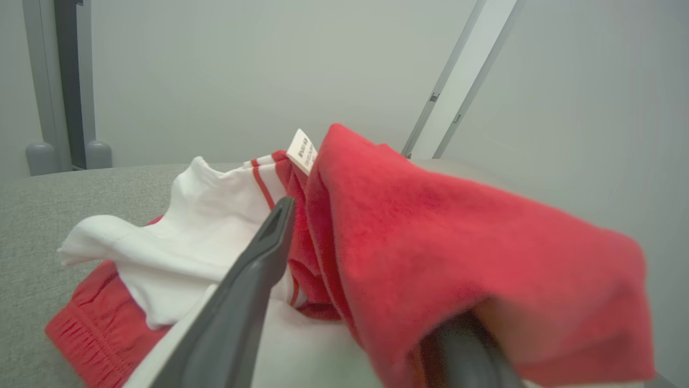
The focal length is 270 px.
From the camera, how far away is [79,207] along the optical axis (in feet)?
0.725

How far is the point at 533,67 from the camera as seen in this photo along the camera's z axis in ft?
2.854

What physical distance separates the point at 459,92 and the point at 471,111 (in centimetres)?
9.4

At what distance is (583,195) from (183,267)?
104.5 centimetres

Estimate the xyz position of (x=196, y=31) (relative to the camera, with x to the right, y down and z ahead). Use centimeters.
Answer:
(-26.8, -29.5, 47.5)

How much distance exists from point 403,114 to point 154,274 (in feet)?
3.379

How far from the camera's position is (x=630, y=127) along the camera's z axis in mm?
686

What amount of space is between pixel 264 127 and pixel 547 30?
0.961 m

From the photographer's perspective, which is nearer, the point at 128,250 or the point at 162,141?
the point at 128,250

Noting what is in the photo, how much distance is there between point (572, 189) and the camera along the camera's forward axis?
80.1 centimetres

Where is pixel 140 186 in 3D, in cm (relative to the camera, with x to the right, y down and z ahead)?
(-21.0, -0.5, 26.9)

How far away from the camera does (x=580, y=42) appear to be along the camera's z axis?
76.3 cm

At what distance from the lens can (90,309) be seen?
4.78 inches

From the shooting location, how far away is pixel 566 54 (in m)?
0.793

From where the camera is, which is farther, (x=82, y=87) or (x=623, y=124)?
(x=623, y=124)

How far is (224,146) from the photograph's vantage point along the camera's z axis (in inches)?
25.36

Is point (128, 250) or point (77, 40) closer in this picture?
point (128, 250)

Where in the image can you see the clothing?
[430,242]
